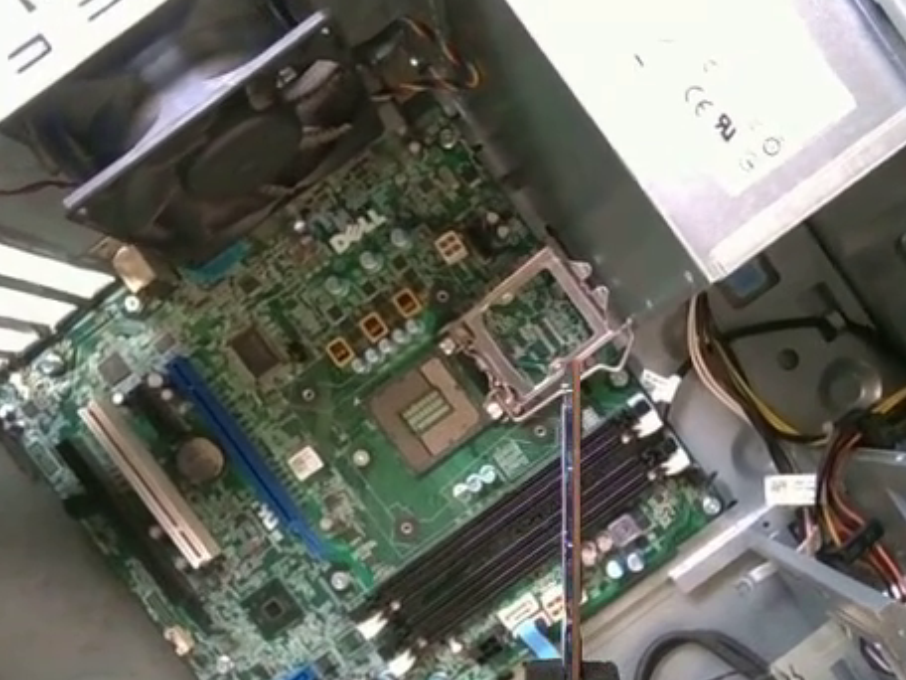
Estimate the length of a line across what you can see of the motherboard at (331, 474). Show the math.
Actual size ≈ 24.7 cm
Edge pixels: (134, 591), (604, 313)
Size in the image = √((604 − 134)² + (591 − 313)²) = 546 px
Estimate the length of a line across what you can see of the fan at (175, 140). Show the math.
Actual size ≈ 8.7 cm
Edge pixels: (71, 216), (332, 27)
Size in the image = √((332 − 71)² + (216 − 27)²) = 322 px
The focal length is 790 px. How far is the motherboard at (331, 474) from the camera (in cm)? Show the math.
Depth = focal length × actual size / size in the image = 790 × 24.7 / 546 = 35.7 cm
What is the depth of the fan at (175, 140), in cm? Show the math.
Depth = focal length × actual size / size in the image = 790 × 8.7 / 322 = 21.3 cm
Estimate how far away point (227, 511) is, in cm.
35.7
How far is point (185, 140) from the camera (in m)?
0.22
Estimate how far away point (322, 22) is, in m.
0.21
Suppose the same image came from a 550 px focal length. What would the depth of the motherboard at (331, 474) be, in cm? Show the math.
Depth = focal length × actual size / size in the image = 550 × 24.7 / 546 = 24.9 cm
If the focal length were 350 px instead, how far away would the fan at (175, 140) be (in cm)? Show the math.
Depth = focal length × actual size / size in the image = 350 × 8.7 / 322 = 9.5 cm
